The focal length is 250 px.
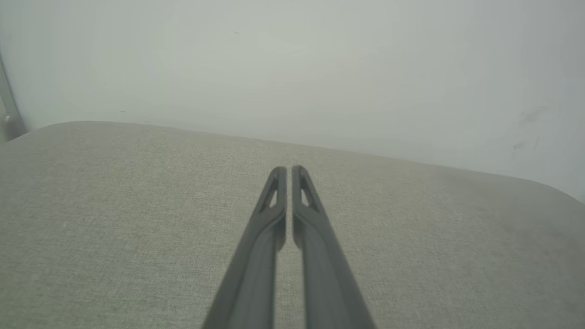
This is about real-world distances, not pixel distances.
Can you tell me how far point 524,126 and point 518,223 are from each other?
51.6 centimetres

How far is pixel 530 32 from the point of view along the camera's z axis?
56.3 cm

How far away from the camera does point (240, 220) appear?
0.909 ft

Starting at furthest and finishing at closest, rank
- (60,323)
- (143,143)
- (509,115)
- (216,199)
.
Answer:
(509,115) > (143,143) > (216,199) > (60,323)

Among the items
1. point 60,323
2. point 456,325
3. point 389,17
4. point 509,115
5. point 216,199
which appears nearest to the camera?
point 60,323

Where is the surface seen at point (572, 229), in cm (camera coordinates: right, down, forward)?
(45.9, 10.8, 38.2)

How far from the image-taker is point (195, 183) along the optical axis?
318 millimetres

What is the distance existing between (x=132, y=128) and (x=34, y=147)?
5.22 inches

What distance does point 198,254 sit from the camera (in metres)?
0.233

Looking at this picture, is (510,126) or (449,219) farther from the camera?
(510,126)

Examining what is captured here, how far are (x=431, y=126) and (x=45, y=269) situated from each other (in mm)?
784

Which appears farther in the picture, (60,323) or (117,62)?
(117,62)

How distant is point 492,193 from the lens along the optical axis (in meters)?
0.439

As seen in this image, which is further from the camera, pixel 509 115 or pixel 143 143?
pixel 509 115

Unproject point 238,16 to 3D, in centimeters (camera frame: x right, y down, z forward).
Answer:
(-11.7, -32.1, 53.4)

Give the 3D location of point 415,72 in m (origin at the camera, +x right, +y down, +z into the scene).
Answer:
(0.306, -0.230, 0.606)

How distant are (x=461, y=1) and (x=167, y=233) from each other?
718mm

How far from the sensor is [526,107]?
2.182 ft

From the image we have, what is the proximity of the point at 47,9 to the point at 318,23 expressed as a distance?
59.1cm

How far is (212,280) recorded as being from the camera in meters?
0.215

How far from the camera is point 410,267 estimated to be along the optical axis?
0.851 ft

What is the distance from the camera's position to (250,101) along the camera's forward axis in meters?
0.633

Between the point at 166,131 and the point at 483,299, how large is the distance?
498mm
